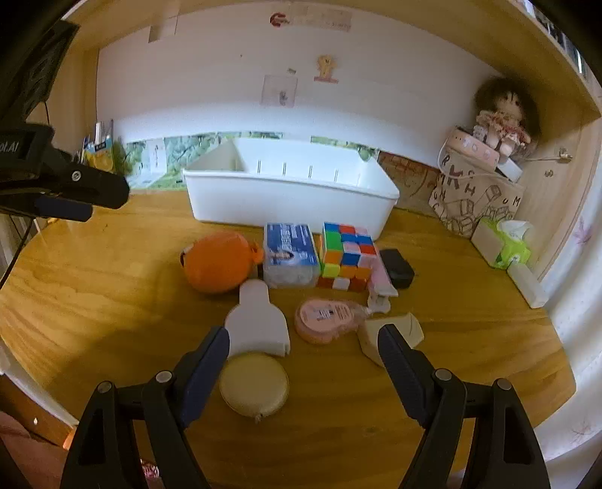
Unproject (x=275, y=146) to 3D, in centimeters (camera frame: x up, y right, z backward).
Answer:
(26.4, -6.4, -45.9)

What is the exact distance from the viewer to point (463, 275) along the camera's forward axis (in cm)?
31.8

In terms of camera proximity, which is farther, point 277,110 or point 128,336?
point 277,110

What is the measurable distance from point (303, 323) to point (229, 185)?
0.671 feet

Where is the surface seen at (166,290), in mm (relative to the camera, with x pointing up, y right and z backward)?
(-28, -156, -228)

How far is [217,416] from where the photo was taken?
144mm

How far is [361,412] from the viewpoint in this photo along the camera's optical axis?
6.31 inches

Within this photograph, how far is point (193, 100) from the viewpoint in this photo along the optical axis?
38.1 centimetres

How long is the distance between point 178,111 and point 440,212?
0.66m

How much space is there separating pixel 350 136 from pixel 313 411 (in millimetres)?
497

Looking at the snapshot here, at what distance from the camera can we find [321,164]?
0.48 metres

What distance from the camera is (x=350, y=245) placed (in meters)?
0.24

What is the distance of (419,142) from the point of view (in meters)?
0.43

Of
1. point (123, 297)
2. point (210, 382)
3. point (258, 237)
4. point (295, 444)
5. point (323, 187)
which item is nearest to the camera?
point (210, 382)

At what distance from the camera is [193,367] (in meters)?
0.07

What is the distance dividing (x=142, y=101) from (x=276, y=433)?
69.9 centimetres

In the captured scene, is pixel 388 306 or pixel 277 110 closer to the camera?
pixel 388 306

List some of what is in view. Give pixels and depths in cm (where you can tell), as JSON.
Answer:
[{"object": "patterned bag", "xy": [474, 199], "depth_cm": 36.5}, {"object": "round cream puff", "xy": [254, 384], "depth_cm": 15.4}, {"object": "tissue pack", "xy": [504, 245]}, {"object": "white bin", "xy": [290, 199], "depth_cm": 29.9}, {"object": "doll", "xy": [502, 120]}, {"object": "blue-and-white packet", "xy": [290, 250], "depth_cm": 25.2}]
